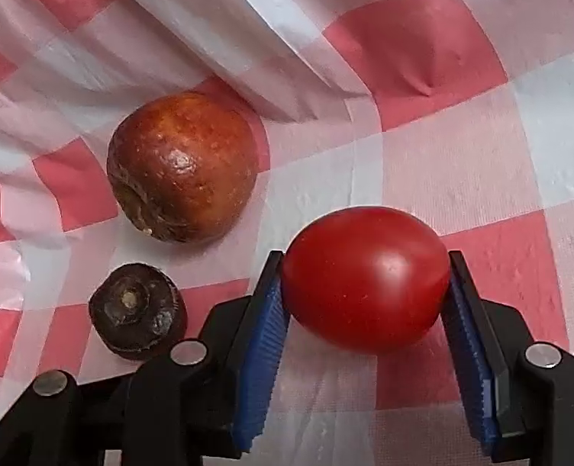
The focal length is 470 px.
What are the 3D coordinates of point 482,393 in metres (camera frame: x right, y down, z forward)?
(0.032, 0.029, 0.073)

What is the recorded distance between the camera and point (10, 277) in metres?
0.317

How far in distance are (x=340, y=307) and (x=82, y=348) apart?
0.619ft

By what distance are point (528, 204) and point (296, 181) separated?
100mm

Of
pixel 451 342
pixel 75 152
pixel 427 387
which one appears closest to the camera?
pixel 451 342

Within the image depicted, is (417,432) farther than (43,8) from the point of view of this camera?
No

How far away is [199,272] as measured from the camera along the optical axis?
8.17 inches

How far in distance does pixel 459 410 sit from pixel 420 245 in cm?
4.9

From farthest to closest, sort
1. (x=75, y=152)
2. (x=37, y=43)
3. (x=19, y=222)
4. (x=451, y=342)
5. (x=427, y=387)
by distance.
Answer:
1. (x=19, y=222)
2. (x=75, y=152)
3. (x=37, y=43)
4. (x=427, y=387)
5. (x=451, y=342)

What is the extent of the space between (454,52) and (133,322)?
165mm

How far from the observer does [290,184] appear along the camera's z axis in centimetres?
20.1

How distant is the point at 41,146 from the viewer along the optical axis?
263mm

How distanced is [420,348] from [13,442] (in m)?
0.107

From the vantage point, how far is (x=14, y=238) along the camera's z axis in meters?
0.313

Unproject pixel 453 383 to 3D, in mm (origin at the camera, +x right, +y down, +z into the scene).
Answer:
(43, 43, 118)

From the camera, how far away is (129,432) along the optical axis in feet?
0.221

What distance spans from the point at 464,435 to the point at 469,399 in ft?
0.123

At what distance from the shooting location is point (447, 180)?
6.05 inches

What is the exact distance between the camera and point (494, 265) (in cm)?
12.8

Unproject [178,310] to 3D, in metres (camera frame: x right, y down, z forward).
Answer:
(-0.045, 0.032, 0.189)

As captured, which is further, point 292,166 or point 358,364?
point 292,166

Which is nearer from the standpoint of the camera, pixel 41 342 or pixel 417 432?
pixel 417 432

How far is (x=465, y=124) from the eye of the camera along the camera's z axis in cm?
16.0
